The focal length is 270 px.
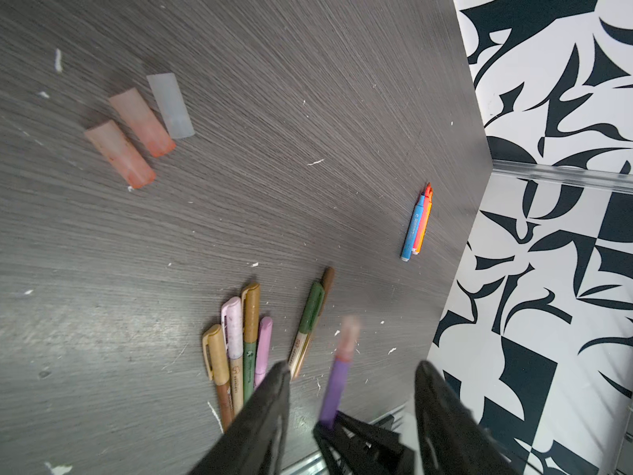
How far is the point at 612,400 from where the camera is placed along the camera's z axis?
545 millimetres

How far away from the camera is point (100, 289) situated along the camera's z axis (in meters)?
0.19

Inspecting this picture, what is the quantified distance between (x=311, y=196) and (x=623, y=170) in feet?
2.80

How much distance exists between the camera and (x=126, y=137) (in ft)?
0.56

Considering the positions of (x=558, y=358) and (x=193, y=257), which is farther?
(x=558, y=358)

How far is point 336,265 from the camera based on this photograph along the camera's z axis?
0.35 m

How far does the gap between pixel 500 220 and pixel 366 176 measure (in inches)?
26.33

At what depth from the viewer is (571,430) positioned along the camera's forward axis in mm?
580

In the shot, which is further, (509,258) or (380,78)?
(509,258)

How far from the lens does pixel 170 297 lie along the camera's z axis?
22.4 centimetres

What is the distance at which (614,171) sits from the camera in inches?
23.88

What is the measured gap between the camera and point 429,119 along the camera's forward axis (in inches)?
16.75

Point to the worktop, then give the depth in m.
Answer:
[331, 81], 0.271 m

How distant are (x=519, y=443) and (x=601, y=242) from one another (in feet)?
1.75

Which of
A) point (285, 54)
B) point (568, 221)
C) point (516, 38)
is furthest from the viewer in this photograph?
point (568, 221)

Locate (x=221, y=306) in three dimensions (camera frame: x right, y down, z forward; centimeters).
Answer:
(-8.5, 5.8, 25.7)

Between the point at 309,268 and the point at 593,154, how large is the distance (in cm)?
79.7

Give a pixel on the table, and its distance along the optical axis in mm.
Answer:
(331, 122), 285 mm

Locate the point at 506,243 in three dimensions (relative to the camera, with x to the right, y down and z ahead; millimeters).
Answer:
(585, 18, 753)
